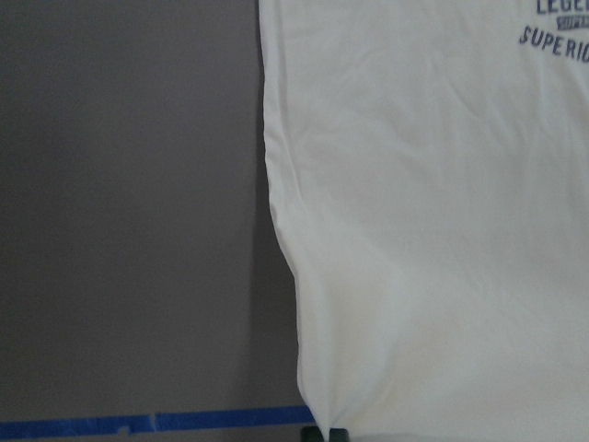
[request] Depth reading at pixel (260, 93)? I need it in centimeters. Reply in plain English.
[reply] From the viewpoint of this photo, pixel (260, 93) is 24.1 cm away.
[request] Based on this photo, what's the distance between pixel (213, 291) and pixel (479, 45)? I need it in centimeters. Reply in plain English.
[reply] The vector from pixel (213, 291) to pixel (479, 45) has a length of 21.2 cm.
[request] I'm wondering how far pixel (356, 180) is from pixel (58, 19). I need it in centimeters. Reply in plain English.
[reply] Pixel (58, 19) and pixel (356, 180) are 18.7 cm apart.
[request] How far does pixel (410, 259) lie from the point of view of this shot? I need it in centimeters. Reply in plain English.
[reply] Pixel (410, 259) is at a depth of 25.5 cm.
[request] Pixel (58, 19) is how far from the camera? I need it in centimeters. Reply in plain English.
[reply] In camera coordinates, pixel (58, 19) has a depth of 23.3 cm.
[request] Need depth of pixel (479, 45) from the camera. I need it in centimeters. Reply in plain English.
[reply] The camera is separated from pixel (479, 45) by 25.2 cm.
